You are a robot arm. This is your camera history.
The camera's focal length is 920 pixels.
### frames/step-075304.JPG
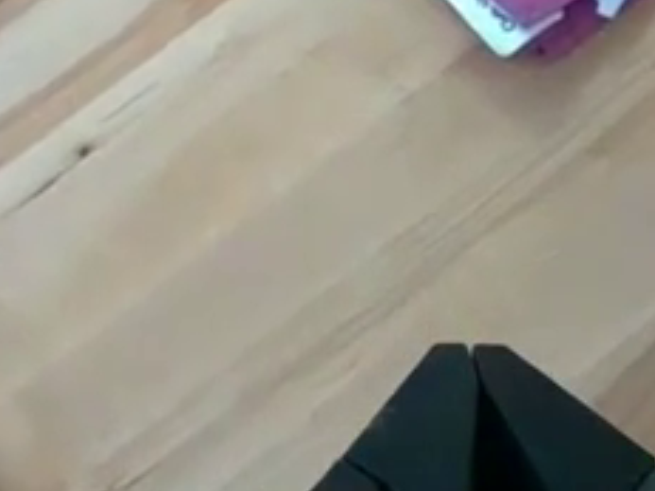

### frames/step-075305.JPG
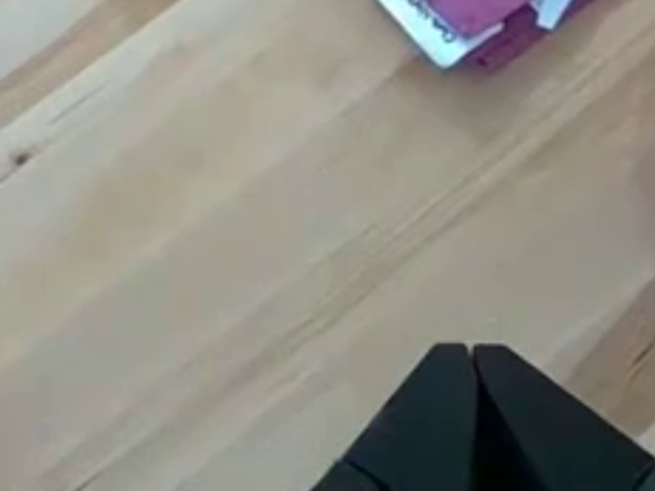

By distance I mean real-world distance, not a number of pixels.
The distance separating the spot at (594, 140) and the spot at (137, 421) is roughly 22.2 cm.
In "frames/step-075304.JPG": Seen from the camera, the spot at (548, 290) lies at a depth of 36.7 cm.
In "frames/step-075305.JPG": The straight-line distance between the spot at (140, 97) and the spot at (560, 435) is 35.9 cm.
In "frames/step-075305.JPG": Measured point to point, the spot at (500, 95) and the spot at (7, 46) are 22.4 cm apart.
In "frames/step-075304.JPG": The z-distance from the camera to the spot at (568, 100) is 38.1 cm.
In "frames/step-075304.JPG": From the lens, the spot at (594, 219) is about 36.9 cm away.
